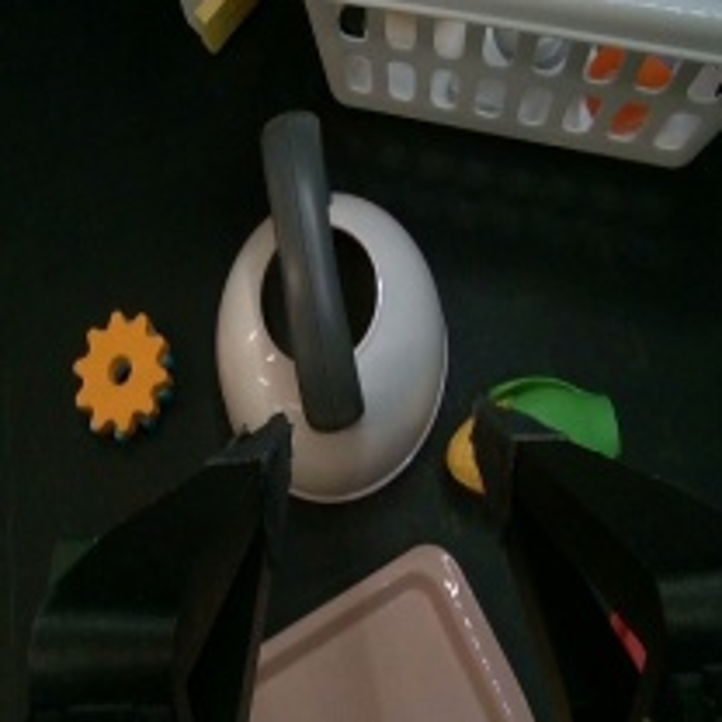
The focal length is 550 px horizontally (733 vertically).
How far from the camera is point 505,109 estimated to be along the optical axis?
0.319 m

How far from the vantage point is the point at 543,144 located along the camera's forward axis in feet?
1.130

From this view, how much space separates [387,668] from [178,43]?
33.5 cm

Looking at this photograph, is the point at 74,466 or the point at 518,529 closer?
the point at 518,529

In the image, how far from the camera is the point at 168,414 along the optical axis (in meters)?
0.313

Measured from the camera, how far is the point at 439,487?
294 mm

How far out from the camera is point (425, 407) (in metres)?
0.278

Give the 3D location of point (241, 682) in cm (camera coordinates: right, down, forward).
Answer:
(-2.3, 4.7, 10.5)

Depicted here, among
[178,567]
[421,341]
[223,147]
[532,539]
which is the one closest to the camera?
[178,567]

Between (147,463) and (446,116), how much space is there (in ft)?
0.774

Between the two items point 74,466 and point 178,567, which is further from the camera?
point 74,466

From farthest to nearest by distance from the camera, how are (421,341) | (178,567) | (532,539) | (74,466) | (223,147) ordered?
(223,147) > (74,466) > (421,341) > (532,539) > (178,567)

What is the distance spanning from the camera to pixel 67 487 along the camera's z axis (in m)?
0.305

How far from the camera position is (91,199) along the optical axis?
0.353m

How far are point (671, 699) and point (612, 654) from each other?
0.121ft

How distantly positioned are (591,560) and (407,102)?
286mm

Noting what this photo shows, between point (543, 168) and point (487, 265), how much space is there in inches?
2.47

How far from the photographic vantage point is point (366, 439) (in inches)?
10.13

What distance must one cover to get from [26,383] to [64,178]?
107mm

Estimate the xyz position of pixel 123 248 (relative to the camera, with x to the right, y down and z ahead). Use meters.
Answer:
(-0.150, -0.053, 0.342)

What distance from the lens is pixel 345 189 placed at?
344mm

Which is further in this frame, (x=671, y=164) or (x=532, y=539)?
(x=671, y=164)

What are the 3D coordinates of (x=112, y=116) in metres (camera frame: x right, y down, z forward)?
(-0.169, -0.125, 0.368)
